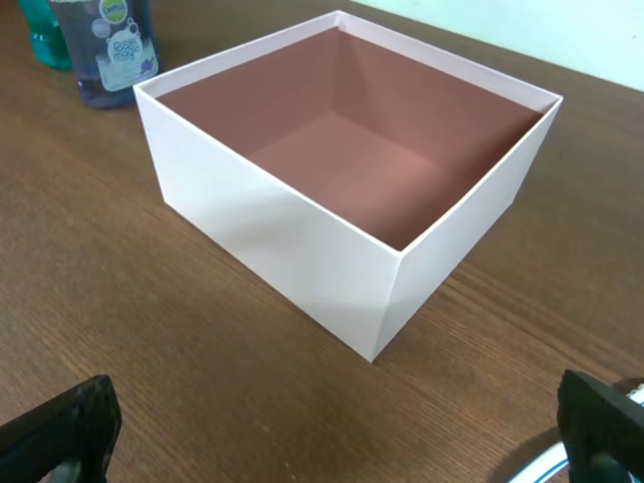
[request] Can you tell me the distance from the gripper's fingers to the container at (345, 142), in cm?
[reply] Something like 31.8 centimetres.
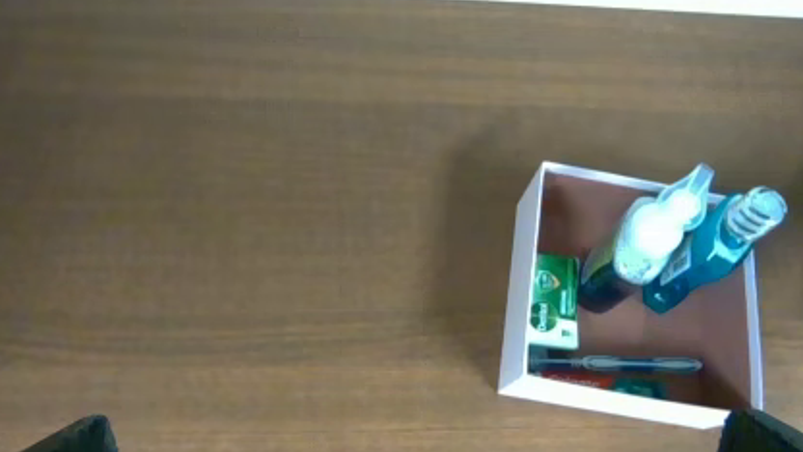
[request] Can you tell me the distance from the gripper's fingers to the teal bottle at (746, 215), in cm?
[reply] Something like 44.0 centimetres.
